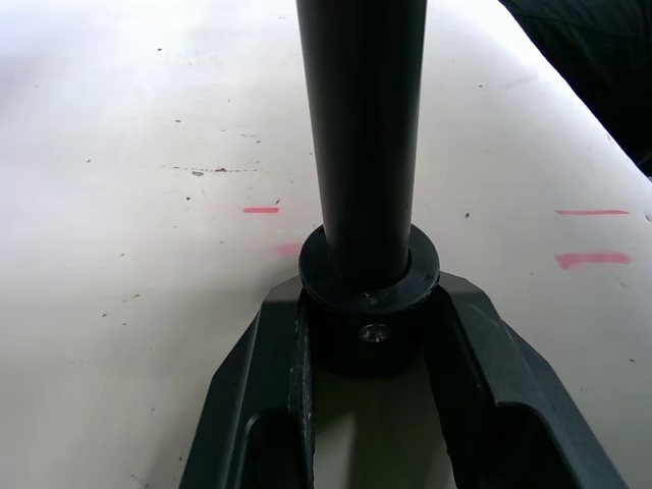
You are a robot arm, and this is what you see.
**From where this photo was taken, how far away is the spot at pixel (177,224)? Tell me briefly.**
The spot at pixel (177,224) sits 5.0 inches from the camera.

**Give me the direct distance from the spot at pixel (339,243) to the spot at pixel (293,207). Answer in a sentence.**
The real-world distance between the spot at pixel (339,243) and the spot at pixel (293,207) is approximately 2.5 inches.

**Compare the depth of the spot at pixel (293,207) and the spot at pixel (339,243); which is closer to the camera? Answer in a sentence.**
Checking the spot at pixel (293,207) against the spot at pixel (339,243), the one with less depth is the spot at pixel (339,243).

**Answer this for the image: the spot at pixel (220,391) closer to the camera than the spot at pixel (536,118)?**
Yes.

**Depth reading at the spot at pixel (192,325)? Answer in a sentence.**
The z-distance from the camera to the spot at pixel (192,325) is 4.0 inches.

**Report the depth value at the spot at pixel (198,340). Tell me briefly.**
The depth of the spot at pixel (198,340) is 3.9 inches.

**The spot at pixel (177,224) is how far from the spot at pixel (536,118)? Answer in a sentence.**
A straight line from the spot at pixel (536,118) to the spot at pixel (177,224) would be 6.0 inches long.

